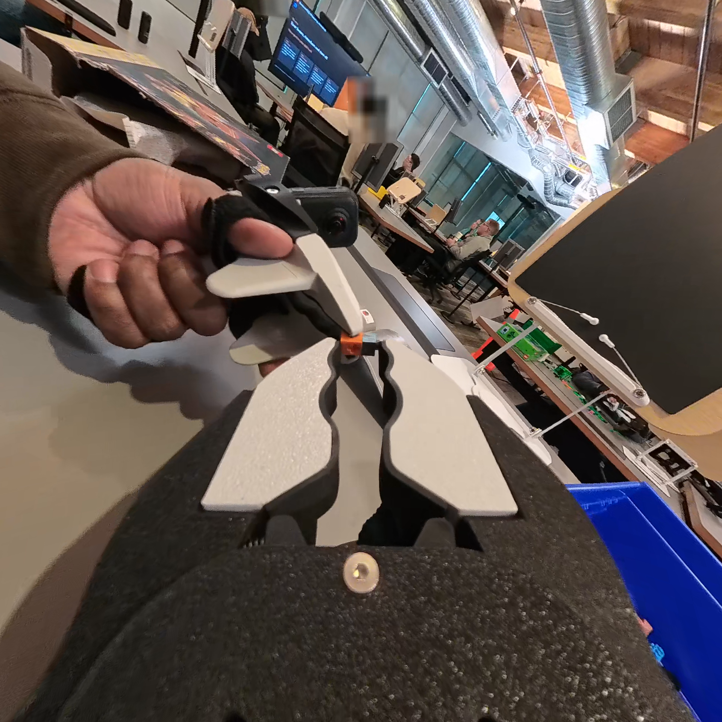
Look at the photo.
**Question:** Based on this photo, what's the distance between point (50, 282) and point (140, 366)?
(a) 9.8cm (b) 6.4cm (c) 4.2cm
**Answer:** (b)

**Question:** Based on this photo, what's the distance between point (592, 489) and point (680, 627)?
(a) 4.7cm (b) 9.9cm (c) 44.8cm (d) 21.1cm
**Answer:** (d)

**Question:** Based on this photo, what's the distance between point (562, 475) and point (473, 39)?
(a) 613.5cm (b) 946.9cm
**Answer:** (a)

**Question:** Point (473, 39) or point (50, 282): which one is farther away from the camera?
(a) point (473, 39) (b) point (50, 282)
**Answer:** (a)

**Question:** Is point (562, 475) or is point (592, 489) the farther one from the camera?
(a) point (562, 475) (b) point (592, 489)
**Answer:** (a)

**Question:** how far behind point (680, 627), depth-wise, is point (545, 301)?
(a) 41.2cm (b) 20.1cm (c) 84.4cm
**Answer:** (b)

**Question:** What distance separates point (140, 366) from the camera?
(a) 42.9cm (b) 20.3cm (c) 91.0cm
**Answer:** (b)

